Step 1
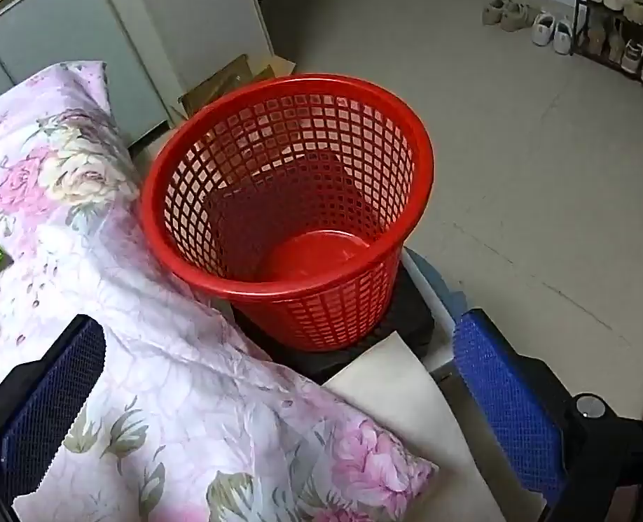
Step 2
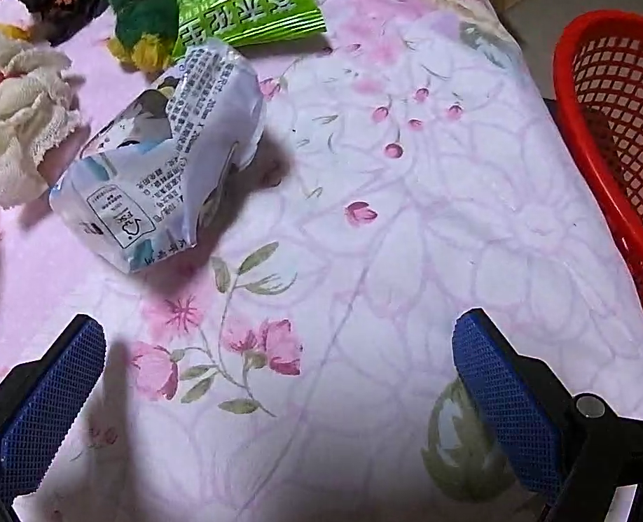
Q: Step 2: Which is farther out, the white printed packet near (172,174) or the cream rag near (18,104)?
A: the cream rag
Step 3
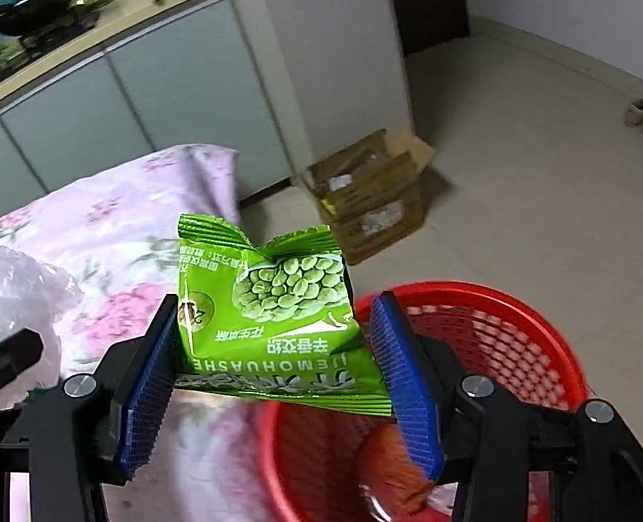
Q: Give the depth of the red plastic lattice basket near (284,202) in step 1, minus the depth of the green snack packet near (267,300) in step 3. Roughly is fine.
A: 13 in
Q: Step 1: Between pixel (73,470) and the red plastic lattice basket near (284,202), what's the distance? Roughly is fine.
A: around 12 in
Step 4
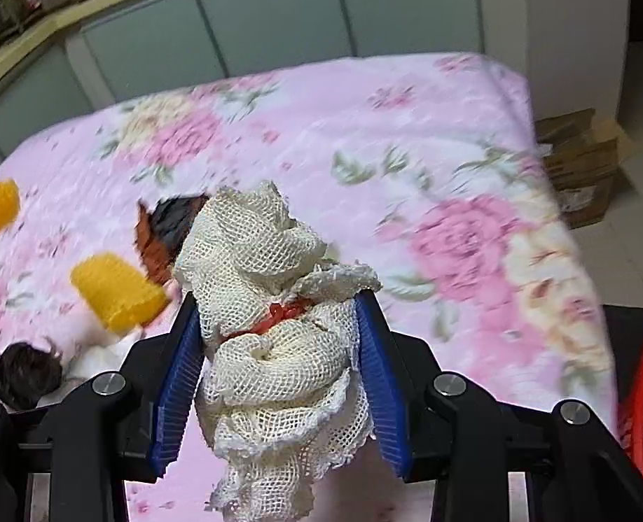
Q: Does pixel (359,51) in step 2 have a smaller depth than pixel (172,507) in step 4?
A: yes
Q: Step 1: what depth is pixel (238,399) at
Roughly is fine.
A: around 8 in
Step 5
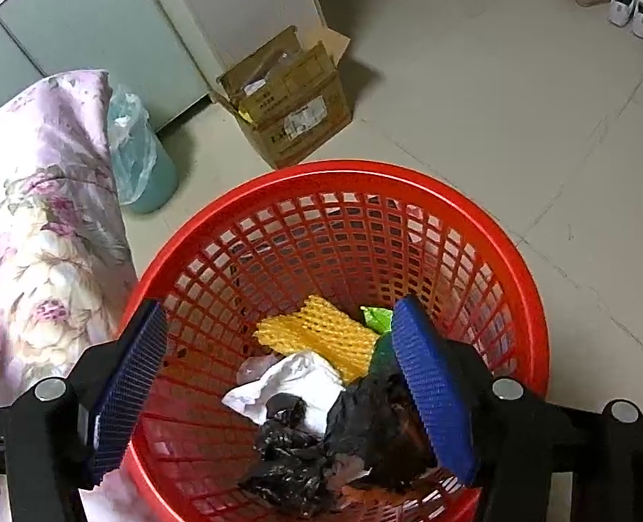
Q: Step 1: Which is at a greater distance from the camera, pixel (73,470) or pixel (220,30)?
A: pixel (220,30)
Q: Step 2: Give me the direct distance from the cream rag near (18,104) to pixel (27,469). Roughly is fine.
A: around 5 in
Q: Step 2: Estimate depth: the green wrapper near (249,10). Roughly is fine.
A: around 6 in
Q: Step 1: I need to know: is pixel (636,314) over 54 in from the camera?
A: no
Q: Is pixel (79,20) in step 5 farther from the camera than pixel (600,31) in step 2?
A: yes
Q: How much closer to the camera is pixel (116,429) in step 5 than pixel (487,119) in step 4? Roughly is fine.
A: 10 in
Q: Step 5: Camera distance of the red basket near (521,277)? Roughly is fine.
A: around 7 in
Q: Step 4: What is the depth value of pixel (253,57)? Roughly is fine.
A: around 42 in
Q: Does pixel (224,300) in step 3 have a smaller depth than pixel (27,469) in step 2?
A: no
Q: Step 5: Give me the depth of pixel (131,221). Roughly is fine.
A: around 46 in
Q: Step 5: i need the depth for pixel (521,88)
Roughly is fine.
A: around 41 in
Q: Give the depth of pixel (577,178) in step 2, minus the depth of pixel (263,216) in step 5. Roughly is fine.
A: -5 in
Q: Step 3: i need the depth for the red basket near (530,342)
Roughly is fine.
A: around 11 in
